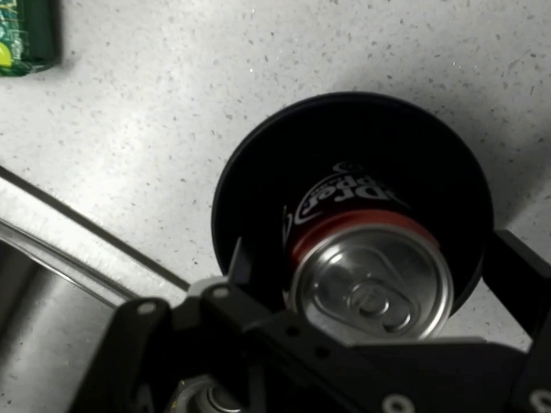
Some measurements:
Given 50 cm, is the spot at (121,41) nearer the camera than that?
yes

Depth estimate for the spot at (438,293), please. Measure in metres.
0.13 m

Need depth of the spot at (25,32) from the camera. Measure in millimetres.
213 mm

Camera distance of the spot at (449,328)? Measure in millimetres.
262 mm

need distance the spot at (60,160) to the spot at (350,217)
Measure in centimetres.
20 cm

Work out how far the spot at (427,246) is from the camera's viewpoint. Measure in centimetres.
13 cm

